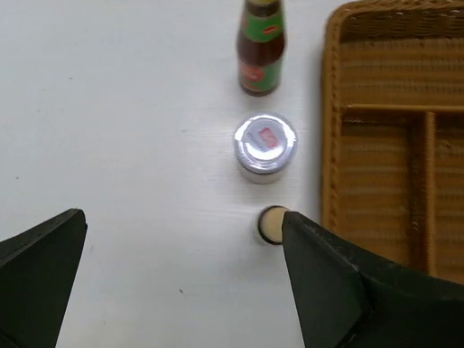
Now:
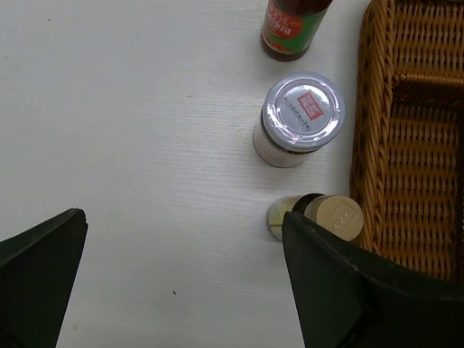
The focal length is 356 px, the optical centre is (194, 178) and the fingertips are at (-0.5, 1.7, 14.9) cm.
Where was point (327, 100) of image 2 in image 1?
[282, 133]
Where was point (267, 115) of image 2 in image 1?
[236, 147]
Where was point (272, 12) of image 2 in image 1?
[240, 63]
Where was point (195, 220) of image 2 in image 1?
[195, 231]
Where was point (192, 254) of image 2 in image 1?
[194, 259]
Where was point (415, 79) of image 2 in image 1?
[360, 107]
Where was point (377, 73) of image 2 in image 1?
[327, 104]
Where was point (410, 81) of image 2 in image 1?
[356, 108]
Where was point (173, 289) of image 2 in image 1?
[180, 288]
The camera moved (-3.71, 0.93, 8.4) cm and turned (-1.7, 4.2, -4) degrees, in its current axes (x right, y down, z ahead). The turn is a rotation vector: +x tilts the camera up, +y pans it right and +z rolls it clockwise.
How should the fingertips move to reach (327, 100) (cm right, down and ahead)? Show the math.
In image 1: (282, 133)
Lens distortion: small
Corrected for the turn = (282, 133) rotated by (1.7, -4.2, 4) degrees = (258, 128)
Shift in x = 258 − 327 = -69 px
Pixels from centre = 258 − 194 = 64 px
Depth = (focal length × move right − pixels from centre × move ahead) / shift = (356 × (-3.71) − 64 × 8.4) / (-69) = (-1320.76 − 537.6) / (-69) = -1858.36 / (-69) = 26.9 cm
Right of the camera = (x − centre x) × depth / focal length = (327 − 194) × 26.9 / 356 = 10.0 cm
Down from the camera = (y − centre y) × depth / focal length = (100 − 178) × 26.9 / 356 = -5.9 cm
Offset = (right, down, depth) − fingertips = (10.0, -5.9, 26.9) − (-0.5, 1.7, 14.9) = (10.5, -7.6, 12.0) cm
Between the fingers? no
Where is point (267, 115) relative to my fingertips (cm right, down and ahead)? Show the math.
In image 1: (236, 147)
Lens distortion: small
Corrected for the turn = (236, 147) rotated by (1.7, -4.2, 4) degrees = (212, 139)
Shift in x = 212 − 267 = -55 px
Pixels from centre = 212 − 194 = 18 px
Depth = (focal length × move right − pixels from centre × move ahead) / shift = (356 × (-3.71) − 18 × 8.4) / (-55) = (-1320.76 − 151.2) / (-55) = -1471.96 / (-55) = 26.8 cm
Right of the camera = (x − centre x) × depth / focal length = (267 − 194) × 26.8 / 356 = 5.5 cm
Down from the camera = (y − centre y) × depth / focal length = (115 − 178) × 26.8 / 356 = -4.7 cm
Offset = (right, down, depth) − fingertips = (5.5, -4.7, 26.8) − (-0.5, 1.7, 14.9) = (6.0, -6.4, 11.9) cm
Between the fingers? no
